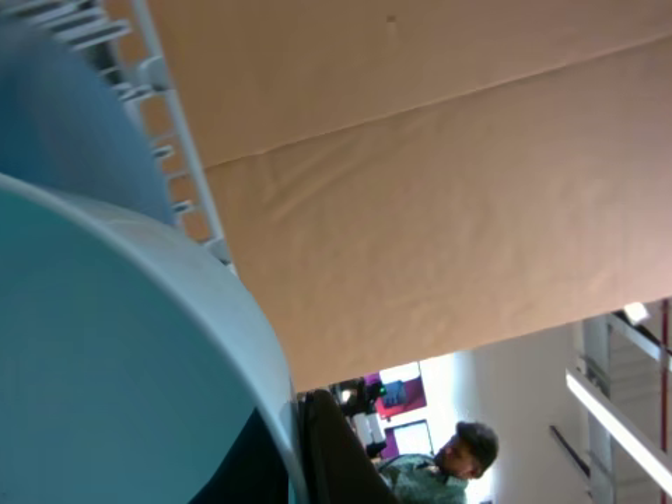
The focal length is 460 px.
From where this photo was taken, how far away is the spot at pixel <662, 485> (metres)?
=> Approx. 3.108 m.
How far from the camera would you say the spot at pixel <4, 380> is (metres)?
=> Approx. 0.110 m.
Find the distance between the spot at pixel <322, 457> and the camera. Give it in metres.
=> Approx. 0.064 m.
